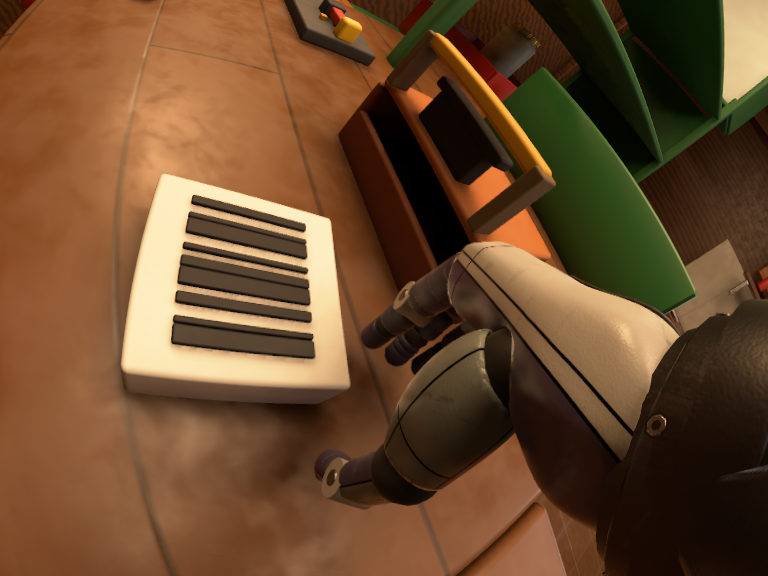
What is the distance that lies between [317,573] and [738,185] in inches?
146.85

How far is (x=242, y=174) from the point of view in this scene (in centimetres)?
22.6

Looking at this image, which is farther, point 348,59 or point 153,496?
point 348,59

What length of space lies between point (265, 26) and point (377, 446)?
0.47 m

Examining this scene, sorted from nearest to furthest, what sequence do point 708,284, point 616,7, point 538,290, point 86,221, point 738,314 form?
point 738,314, point 538,290, point 86,221, point 616,7, point 708,284

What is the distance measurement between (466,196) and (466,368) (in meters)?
0.18

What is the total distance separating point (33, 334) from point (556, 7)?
47.94 inches

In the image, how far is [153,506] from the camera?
0.11 meters

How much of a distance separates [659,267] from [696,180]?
3.14m

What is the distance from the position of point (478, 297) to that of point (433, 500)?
157 millimetres

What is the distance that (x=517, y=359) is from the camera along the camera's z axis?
7.1 cm

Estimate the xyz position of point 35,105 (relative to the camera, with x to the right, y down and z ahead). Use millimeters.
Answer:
(-230, -121, 137)

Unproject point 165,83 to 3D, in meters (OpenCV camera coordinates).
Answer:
(-0.172, -0.161, 0.217)

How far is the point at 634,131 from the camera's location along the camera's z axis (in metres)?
1.32

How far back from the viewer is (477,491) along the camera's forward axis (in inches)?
8.53

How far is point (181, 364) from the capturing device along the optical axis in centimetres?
11.8

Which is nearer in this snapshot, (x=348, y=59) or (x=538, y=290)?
(x=538, y=290)

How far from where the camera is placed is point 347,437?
0.18m

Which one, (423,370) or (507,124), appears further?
(507,124)

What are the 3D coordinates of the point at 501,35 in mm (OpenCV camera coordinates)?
(344, -738, 840)

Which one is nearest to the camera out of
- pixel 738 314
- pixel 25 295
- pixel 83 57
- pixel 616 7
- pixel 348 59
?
pixel 738 314

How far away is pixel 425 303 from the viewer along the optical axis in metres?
0.15

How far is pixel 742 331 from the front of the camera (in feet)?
0.11
